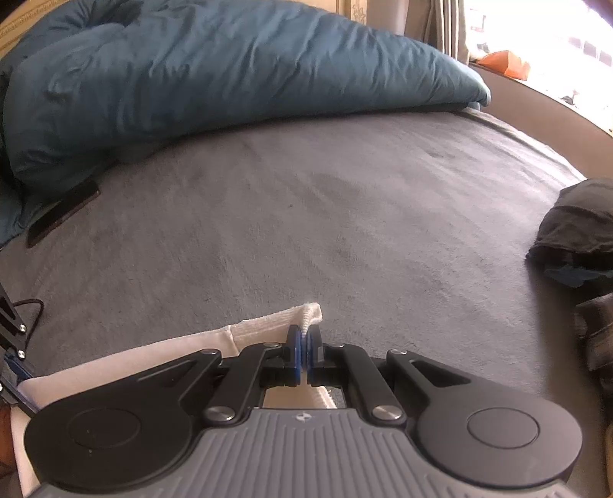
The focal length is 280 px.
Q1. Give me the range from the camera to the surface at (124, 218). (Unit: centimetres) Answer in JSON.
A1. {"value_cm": 31.9}

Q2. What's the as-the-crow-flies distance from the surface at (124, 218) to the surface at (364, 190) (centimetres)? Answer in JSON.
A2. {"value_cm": 30.9}

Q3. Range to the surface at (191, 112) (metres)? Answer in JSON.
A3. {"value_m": 0.411}

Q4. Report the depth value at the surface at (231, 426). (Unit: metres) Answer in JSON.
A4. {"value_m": 0.052}

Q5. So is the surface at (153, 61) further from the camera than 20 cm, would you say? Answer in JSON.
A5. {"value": true}

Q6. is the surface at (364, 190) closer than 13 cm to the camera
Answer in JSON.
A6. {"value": false}

